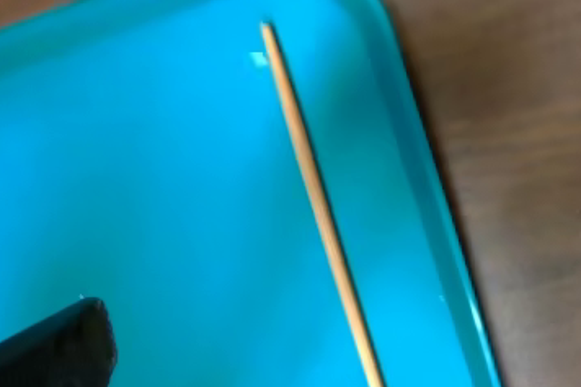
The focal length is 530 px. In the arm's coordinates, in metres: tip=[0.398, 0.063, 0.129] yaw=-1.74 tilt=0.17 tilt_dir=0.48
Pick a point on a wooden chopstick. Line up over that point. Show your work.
Wooden chopstick: at (289, 103)
Going straight down, the gripper lands at: (396, 127)
Error right in the image ≈ -0.046 m
Error up in the image ≈ 0.008 m
Image right, in the arm's axes = (cos(yaw), sin(yaw)) = (cos(-1.74), sin(-1.74)) = (-0.168, -0.986)
Image up, in the arm's axes = (-sin(yaw), cos(yaw)) = (0.986, -0.168)
Move = error right × image right + error up × image up = -0.046 × (-0.168, -0.986) + 0.008 × (0.986, -0.168) = (0.016, 0.044) m
Target = tip + move = (0.398, 0.063) + (0.016, 0.044) = (0.414, 0.107) m
Length of the move = √(0.016² + 0.044²) = 0.047 m
Already lined up (within 0.02 m)? 0.047 ≥ 0.02, so no
